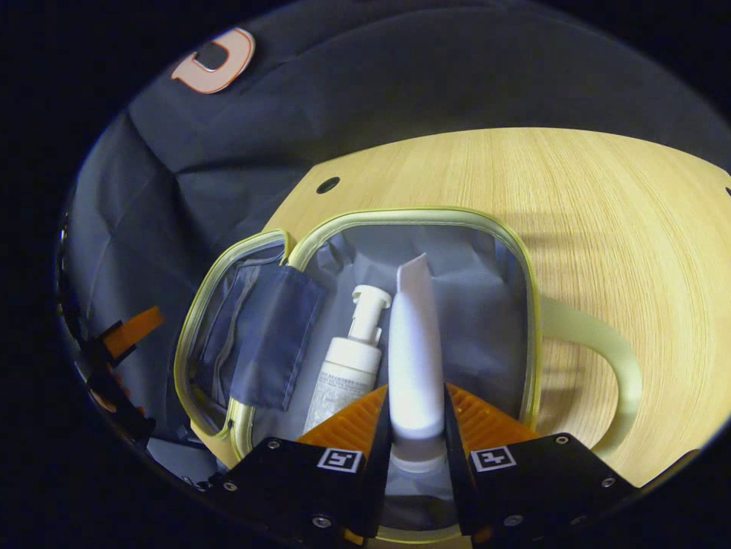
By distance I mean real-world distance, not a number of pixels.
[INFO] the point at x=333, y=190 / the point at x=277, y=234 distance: 186 mm
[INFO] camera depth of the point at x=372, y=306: 201 mm
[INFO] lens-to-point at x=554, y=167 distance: 217 mm
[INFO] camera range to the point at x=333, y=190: 419 mm
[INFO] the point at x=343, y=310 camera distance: 233 mm
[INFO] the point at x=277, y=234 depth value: 282 mm
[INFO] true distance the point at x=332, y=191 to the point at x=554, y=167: 362 mm
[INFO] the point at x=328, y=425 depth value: 93 mm
